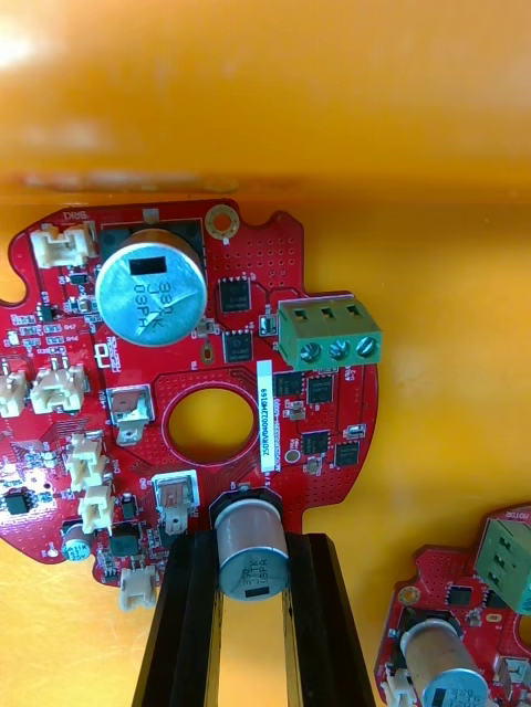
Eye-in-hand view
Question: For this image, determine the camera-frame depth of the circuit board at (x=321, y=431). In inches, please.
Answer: roughly 3.9 in

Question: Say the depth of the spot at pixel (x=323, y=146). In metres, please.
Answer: roughly 0.080 m

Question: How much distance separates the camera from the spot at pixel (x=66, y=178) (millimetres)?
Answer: roughly 81 mm

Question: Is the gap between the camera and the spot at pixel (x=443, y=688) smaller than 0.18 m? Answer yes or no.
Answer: yes

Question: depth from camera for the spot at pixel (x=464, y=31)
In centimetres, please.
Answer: roughly 7.4 cm

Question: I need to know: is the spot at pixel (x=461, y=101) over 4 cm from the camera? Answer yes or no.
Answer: yes

